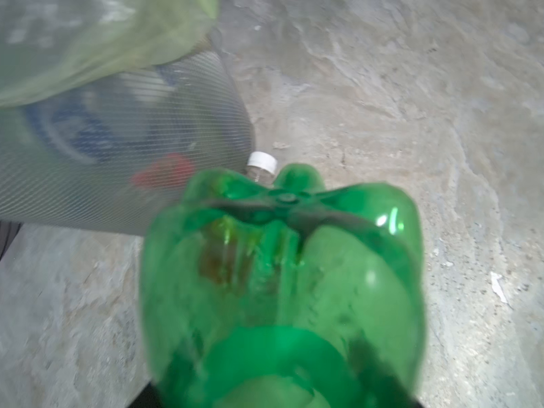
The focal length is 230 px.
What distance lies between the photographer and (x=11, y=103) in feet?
0.290

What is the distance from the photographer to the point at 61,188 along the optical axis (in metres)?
0.146

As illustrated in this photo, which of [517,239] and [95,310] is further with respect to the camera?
[95,310]

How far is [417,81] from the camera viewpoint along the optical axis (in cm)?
24.8

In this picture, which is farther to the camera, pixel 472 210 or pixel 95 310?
pixel 95 310

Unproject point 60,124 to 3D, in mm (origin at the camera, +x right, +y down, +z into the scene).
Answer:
(-109, -38, 118)

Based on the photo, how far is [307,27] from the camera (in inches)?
12.42

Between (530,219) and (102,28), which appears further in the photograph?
(530,219)

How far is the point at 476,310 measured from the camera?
0.184 m

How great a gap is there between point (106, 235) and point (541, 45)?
542 millimetres

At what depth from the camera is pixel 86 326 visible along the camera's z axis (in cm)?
30.6

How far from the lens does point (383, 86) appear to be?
0.848ft

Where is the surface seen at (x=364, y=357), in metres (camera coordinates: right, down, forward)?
(0.055, 0.085, 0.133)

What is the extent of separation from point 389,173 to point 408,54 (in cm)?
13.5

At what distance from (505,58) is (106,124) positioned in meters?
0.348

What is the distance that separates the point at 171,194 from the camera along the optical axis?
0.211 meters

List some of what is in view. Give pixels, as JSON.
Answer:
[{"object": "green translucent plastic bottle", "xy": [282, 283]}]

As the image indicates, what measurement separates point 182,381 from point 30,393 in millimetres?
436
